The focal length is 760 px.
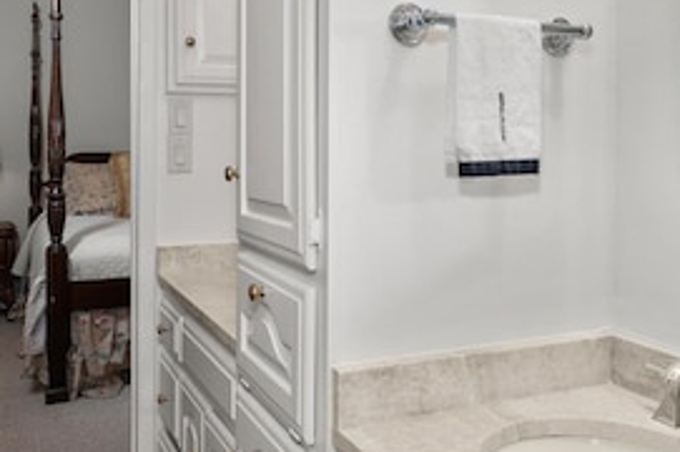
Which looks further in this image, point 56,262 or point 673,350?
point 56,262

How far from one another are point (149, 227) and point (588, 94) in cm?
166

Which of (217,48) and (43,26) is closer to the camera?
(217,48)

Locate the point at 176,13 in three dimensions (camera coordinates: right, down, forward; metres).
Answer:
(-0.55, -0.72, 2.56)

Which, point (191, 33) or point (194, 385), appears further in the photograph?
point (191, 33)

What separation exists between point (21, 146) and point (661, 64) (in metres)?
5.43

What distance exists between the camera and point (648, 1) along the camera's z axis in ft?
4.40

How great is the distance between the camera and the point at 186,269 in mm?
2648

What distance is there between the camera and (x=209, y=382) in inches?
78.0

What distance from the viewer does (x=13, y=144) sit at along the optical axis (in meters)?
5.83

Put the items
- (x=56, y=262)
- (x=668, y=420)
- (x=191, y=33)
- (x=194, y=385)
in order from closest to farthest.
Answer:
(x=668, y=420)
(x=194, y=385)
(x=191, y=33)
(x=56, y=262)

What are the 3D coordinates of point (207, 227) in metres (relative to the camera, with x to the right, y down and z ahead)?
(-0.46, 0.00, 2.69)

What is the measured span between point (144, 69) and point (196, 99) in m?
0.20

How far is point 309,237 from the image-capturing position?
1.25 meters

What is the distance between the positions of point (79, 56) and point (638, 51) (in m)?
5.32

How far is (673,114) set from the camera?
1.31 metres

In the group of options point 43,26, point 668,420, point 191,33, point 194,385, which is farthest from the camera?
point 43,26

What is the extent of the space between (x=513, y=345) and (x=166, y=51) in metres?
1.70

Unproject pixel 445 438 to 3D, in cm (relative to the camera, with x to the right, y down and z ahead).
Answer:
(16, 32, 118)

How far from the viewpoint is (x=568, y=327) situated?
1.43 metres

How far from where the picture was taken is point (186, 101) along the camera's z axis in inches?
103

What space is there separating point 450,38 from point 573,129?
0.33 metres

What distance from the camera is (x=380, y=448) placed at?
1149 mm
